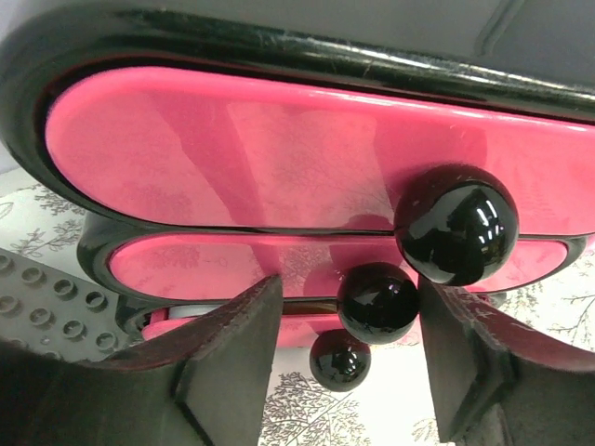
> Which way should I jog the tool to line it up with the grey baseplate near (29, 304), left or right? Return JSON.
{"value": "left"}
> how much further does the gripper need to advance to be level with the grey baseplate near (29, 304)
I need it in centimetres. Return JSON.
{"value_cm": 1.2}
